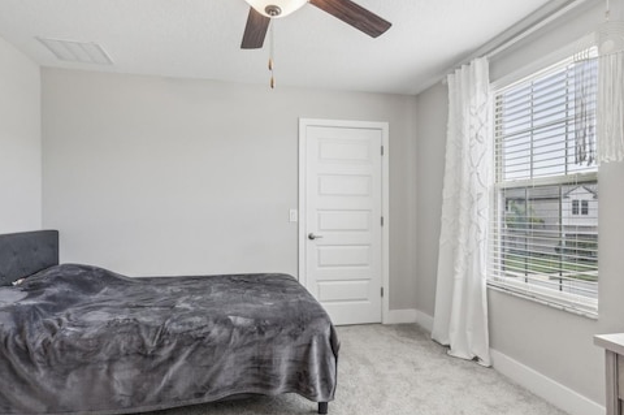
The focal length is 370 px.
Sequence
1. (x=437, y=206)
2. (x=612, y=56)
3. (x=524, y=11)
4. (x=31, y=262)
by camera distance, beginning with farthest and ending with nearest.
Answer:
1. (x=437, y=206)
2. (x=31, y=262)
3. (x=524, y=11)
4. (x=612, y=56)

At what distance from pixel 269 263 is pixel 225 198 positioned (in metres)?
0.80

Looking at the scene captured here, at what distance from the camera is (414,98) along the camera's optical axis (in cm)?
413

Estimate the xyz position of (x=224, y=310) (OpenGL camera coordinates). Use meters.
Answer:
(-0.54, -0.63, -2.27)

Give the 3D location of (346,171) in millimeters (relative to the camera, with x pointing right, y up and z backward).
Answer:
(371, 396, -3979)

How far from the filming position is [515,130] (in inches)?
110

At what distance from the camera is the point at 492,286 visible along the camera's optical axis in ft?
9.66

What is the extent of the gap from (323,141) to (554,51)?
6.98 ft

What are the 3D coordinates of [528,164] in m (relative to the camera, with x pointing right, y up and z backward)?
(1.56, 0.31, -2.67)

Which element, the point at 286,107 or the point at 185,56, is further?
the point at 286,107

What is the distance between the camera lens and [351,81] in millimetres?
3666

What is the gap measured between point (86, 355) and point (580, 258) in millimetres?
2884

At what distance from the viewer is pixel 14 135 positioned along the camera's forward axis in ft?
9.53

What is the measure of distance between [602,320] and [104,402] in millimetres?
2763

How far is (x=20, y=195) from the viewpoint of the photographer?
297cm

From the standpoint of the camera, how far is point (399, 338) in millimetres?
3562

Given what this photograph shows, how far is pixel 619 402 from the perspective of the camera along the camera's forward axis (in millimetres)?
1361

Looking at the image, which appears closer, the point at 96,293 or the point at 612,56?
the point at 612,56

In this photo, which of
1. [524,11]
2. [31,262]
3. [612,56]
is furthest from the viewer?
[31,262]

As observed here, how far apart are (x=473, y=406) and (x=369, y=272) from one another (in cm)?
182

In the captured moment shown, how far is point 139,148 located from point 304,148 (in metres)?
1.62

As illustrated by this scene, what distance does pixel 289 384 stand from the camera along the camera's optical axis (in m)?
2.17

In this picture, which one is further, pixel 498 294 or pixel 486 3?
pixel 498 294
